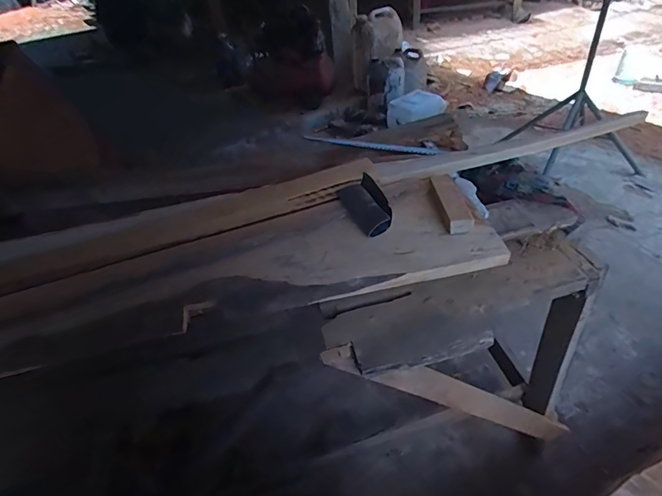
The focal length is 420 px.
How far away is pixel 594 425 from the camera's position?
1087 mm

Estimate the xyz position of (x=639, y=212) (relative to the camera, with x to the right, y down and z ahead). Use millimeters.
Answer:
(1359, -156, 1834)

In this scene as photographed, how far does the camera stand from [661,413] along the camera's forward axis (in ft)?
3.376

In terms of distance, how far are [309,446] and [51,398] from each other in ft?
2.639

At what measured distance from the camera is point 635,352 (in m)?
1.241

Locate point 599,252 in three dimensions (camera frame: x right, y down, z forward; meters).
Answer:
(1.015, 0.018, 1.571)

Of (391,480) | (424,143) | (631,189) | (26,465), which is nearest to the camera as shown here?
(26,465)

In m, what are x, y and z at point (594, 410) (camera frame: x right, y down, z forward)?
(0.704, 0.435, 1.111)

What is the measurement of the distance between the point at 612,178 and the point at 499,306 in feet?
6.154

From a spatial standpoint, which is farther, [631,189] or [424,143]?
[631,189]

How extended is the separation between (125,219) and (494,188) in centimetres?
63.6

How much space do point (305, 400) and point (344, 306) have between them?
0.700 metres

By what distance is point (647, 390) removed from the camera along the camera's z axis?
108.0cm

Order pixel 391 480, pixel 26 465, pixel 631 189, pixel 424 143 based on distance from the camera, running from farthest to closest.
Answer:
pixel 631 189 → pixel 391 480 → pixel 424 143 → pixel 26 465

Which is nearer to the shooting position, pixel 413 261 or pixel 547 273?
pixel 413 261

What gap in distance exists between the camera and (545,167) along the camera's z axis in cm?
210.0

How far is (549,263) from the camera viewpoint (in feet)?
2.188

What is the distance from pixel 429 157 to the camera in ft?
2.590

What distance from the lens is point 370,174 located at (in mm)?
685

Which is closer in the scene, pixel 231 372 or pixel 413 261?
pixel 413 261

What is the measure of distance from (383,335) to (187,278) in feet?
0.951

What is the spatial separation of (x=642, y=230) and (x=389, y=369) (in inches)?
65.53

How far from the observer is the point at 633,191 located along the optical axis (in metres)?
1.970
